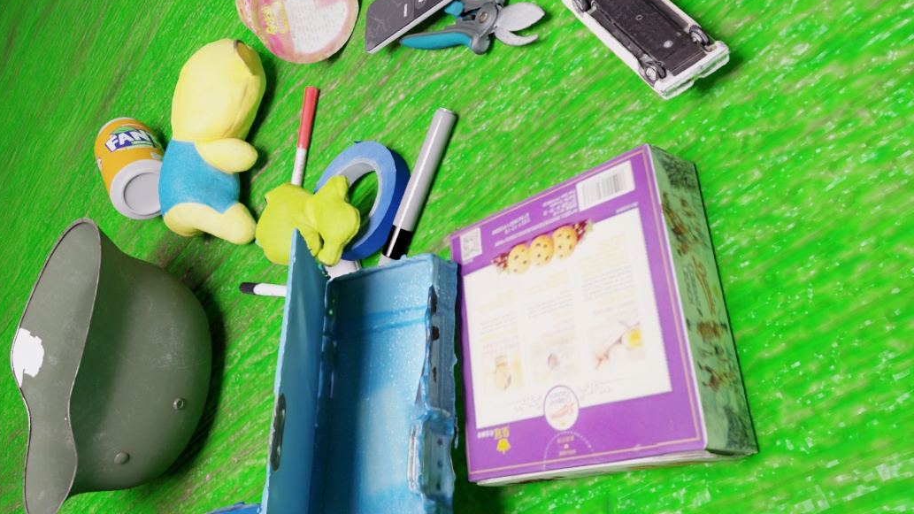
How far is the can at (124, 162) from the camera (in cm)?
98.0
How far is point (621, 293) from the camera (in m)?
0.40
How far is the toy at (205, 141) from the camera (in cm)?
81.5
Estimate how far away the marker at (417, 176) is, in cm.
57.8
